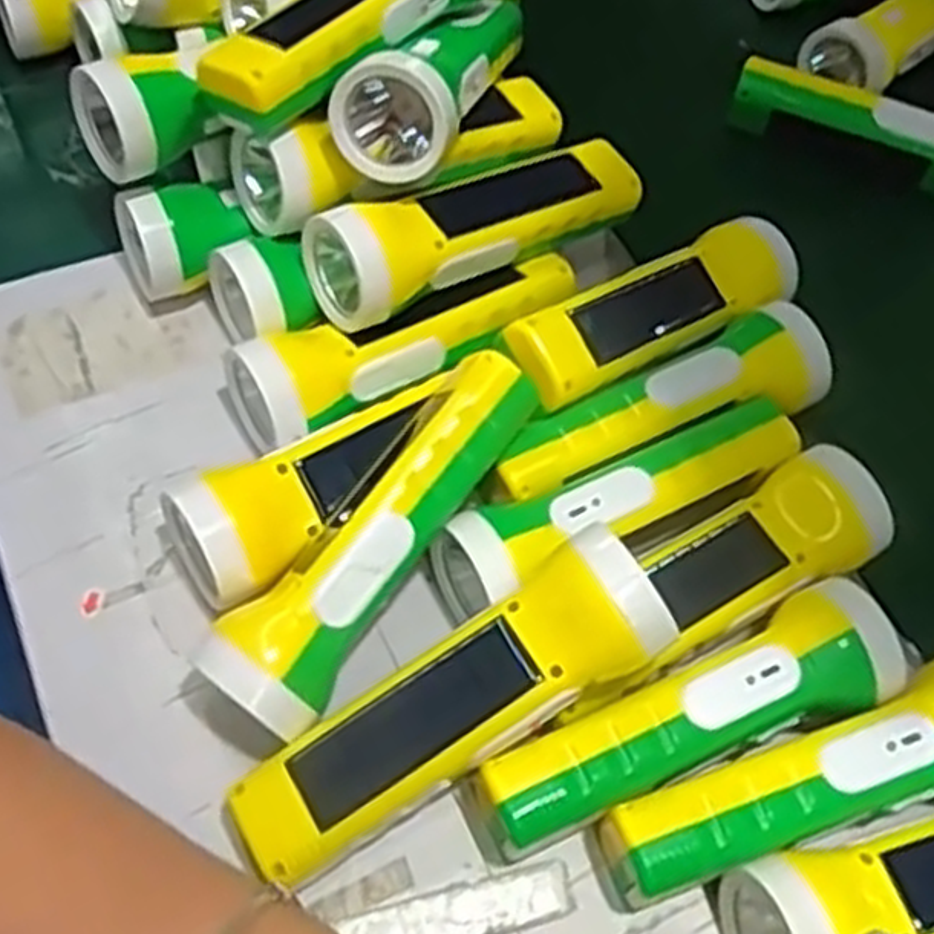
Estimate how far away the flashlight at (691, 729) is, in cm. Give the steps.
Edge pixels: (481, 828), (893, 624)
Actual size ≈ 17.6 cm
Apparent size = √((893 - 481)² + (828 - 624)²) = 460 px
Focal length ≈ 1120 px
Depth = focal length · actual size / apparent size = 1120 · 17.6 / 460 = 42.9 cm
